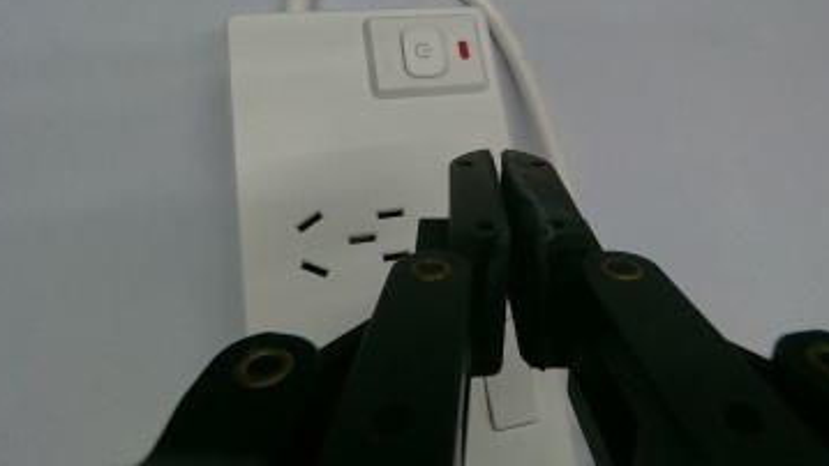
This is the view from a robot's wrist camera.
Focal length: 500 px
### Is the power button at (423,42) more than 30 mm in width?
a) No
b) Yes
a

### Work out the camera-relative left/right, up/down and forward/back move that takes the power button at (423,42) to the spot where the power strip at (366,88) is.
18 mm left, 16 mm down, 5 mm back.

